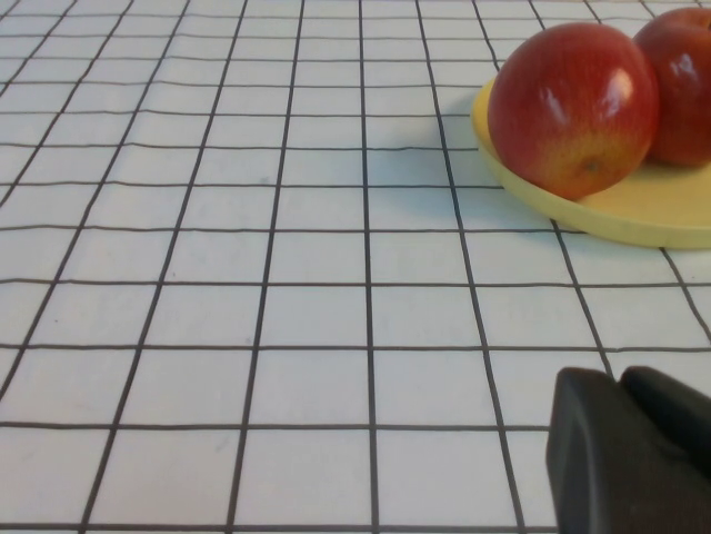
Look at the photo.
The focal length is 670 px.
- How far away does the spot at pixel column 132, row 229 sit from the point where this was shot? Reply in plain English.
- 34.2 cm.
- Which is the more distant of the apples located at column 577, row 106 and the spot at pixel column 381, row 199? Reply in plain English.
- The spot at pixel column 381, row 199 sits farther back.
- Would you say the spot at pixel column 236, row 98 sits under 90 cm away from the camera? True or false?
- True
- How far does the camera sit from the spot at pixel column 222, row 432? Reply in plain English.
- Somewhere near 25.1 cm.
- Is the spot at pixel column 380, row 335 located more distant from the camera compared to the spot at pixel column 127, row 444? True or false?
- True
